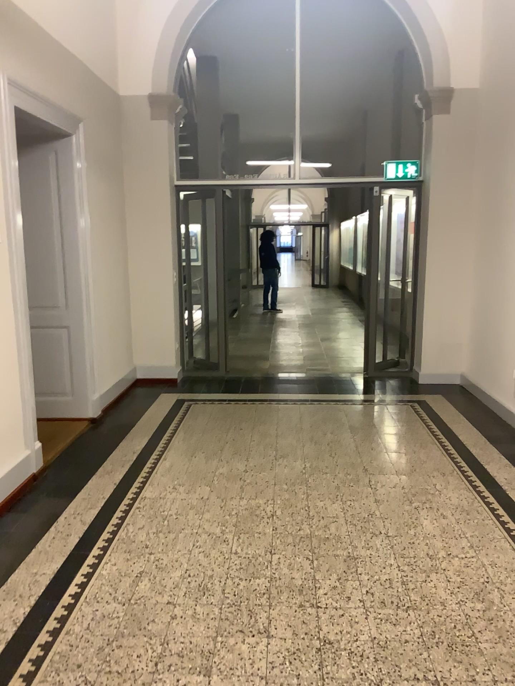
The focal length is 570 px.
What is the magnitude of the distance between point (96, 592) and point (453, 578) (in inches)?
62.8

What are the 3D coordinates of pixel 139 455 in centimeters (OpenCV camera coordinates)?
(-84, 86, 408)

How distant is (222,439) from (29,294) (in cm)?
197

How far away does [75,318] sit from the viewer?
4.72 metres

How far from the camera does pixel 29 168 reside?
4.26 m

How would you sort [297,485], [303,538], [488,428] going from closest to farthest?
[303,538] → [297,485] → [488,428]

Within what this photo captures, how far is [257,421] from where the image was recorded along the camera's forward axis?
4871mm

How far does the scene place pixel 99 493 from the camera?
3488 mm

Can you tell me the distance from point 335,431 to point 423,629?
2.35m

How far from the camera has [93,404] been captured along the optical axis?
490cm

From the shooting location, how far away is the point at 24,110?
3.54 metres

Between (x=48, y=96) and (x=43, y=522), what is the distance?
289cm

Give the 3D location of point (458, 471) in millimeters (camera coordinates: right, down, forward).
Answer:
(1325, 893, 3742)

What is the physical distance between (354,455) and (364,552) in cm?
128

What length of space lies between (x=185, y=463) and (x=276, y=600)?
64.2 inches

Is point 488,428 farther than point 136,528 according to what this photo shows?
Yes

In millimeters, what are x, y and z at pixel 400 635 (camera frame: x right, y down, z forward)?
(559, 1170, 2229)

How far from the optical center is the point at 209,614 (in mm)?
2359

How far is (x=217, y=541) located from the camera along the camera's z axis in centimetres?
293

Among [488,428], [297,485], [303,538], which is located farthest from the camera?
[488,428]

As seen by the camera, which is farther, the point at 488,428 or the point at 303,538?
the point at 488,428

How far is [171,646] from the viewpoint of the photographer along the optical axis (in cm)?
218
